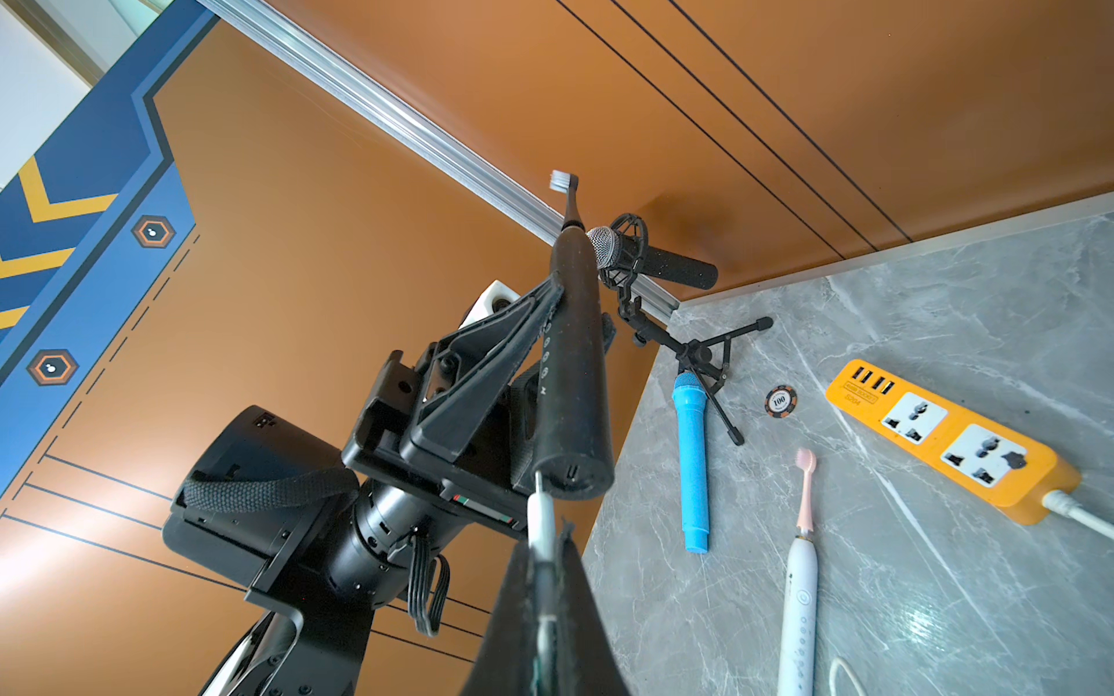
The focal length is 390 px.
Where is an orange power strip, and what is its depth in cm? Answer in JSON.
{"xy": [947, 432], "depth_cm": 30.6}
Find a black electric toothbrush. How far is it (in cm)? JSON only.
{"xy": [573, 374], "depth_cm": 12.8}
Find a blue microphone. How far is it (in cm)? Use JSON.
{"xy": [692, 463], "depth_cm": 52.0}
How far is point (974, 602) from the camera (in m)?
0.274
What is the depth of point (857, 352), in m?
0.426
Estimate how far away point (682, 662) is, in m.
0.438
